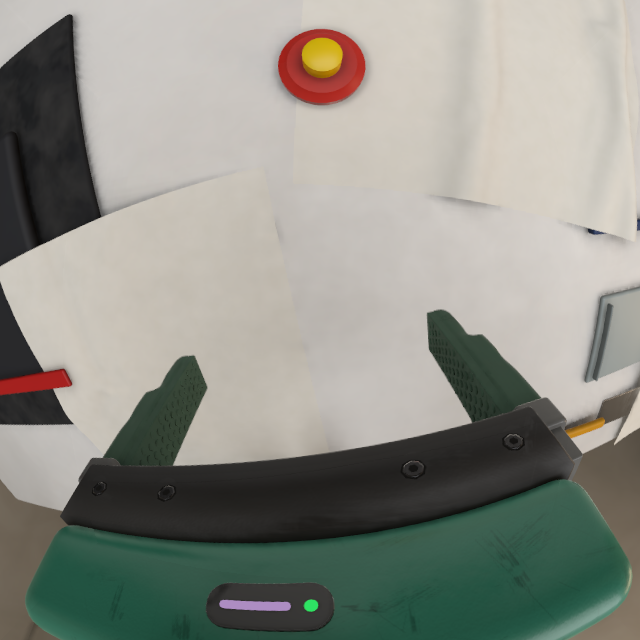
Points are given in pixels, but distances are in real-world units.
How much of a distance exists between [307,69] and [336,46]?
0.089 feet

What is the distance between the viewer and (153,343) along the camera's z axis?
28.5 cm

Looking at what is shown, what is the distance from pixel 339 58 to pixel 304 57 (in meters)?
0.024

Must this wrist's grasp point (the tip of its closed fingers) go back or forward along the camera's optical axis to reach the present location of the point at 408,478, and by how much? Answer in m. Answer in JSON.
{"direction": "back", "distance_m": 0.099}

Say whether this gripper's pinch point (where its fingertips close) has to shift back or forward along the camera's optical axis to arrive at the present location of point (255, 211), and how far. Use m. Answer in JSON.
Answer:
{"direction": "forward", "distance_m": 0.096}

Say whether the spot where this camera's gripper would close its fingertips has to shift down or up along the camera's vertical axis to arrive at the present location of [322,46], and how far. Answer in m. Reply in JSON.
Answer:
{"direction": "up", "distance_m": 0.202}

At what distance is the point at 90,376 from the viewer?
281 mm

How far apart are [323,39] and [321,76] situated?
1.15 inches

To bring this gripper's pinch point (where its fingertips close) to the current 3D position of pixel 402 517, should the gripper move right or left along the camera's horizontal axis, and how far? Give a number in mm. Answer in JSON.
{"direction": "right", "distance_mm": 18}

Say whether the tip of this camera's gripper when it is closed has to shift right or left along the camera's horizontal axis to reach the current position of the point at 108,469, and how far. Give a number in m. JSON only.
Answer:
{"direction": "left", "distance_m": 0.049}

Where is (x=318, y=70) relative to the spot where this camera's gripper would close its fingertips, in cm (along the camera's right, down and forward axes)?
(0.3, -18.6, 2.8)

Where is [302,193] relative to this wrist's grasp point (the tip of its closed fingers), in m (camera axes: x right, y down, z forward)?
(-0.009, -0.114, 0.092)

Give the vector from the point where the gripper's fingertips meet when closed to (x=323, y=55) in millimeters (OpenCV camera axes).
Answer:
(7, -195, 21)

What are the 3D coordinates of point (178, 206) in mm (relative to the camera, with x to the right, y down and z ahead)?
(-115, -93, 240)

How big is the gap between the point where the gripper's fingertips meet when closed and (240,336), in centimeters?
15.6

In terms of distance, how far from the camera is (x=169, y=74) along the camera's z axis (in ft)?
0.647

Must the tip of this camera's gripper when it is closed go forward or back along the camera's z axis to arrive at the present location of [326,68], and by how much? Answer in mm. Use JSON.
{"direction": "forward", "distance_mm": 27}

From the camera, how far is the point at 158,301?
271mm

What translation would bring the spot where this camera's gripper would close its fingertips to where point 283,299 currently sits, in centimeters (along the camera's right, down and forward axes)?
(-2.7, -3.3, 12.6)

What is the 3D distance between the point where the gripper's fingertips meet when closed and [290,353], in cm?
14.9
